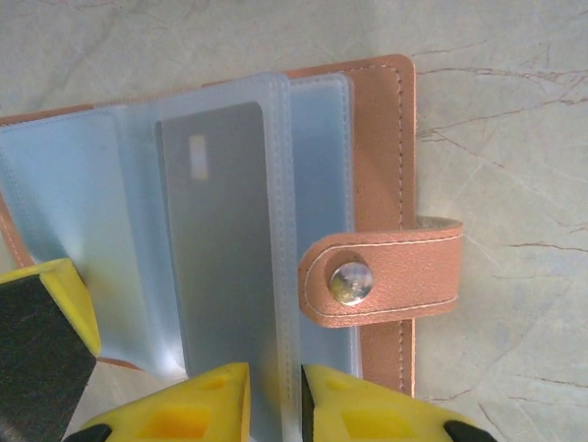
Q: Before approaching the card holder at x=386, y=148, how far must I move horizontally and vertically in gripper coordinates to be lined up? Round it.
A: Move 1 in to the right and 2 in up.
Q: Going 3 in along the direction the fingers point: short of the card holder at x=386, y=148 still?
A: No
